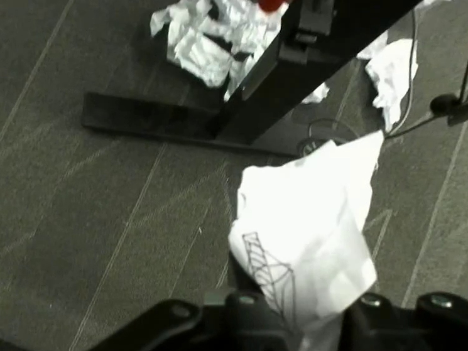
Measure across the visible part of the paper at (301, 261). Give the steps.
Physical size ≈ 5.7 cm
Opposite edges: (298, 328), (307, 156)
Size in the image = √((307 − 298)² + (328 − 156)²) = 172 px
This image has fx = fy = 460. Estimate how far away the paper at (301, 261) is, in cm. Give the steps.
Distance from the camera = focal length × physical size ÷ size in the image = 460 × 5.7 ÷ 172 = 15.2 cm
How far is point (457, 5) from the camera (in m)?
1.17
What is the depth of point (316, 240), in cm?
14.0
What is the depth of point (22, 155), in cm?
93.9
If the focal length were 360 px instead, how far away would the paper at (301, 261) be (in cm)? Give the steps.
Distance from the camera = focal length × physical size ÷ size in the image = 360 × 5.7 ÷ 172 = 11.9 cm
